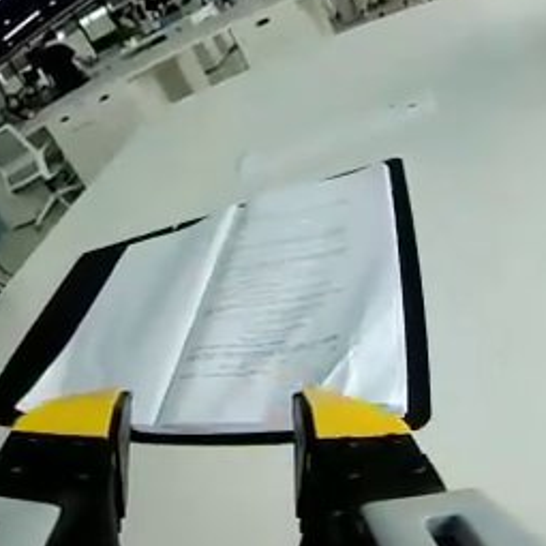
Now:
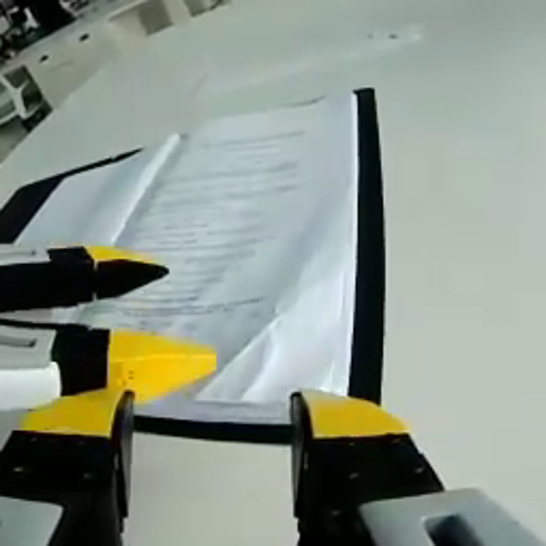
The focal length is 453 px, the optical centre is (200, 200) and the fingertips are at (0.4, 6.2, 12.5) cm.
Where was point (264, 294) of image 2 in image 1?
[337, 333]
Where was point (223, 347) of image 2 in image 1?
[311, 376]
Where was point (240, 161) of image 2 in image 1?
[298, 228]
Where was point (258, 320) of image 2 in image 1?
[336, 352]
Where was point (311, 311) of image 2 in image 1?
[376, 342]
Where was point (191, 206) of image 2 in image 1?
[264, 268]
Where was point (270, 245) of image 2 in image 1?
[336, 296]
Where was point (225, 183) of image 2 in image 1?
[290, 247]
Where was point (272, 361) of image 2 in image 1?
[352, 381]
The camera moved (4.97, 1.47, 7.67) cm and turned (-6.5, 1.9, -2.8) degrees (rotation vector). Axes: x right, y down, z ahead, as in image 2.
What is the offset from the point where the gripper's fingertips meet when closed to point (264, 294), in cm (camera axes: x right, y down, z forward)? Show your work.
Match in image 1: (337, 333)
Lens distortion: too large to triangulate
Depth by eye ~ 23.6 cm
Right of the camera = (x - centre x) * depth / focal length = (264 - 200) * 23.6 / 453 = 3.3 cm
Down from the camera = (y - centre y) * depth / focal length = (294 - 200) * 23.6 / 453 = 4.9 cm
From the fingertips = (right, down, depth) - fingertips = (3.3, 4.9, 23.6) - (0.4, 6.2, 12.5) = (2.9, -1.3, 11.1) cm
Between the fingers? no
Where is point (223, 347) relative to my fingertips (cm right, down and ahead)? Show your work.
Match in image 1: (311, 376)
Lens distortion: too large to triangulate
Depth by eye ~ 21.7 cm
Right of the camera ~ 1.2 cm
Down from the camera ~ 7.4 cm
From the fingertips = (right, down, depth) - fingertips = (1.2, 7.4, 21.7) - (0.4, 6.2, 12.5) = (0.8, 1.2, 9.2) cm
Between the fingers? no
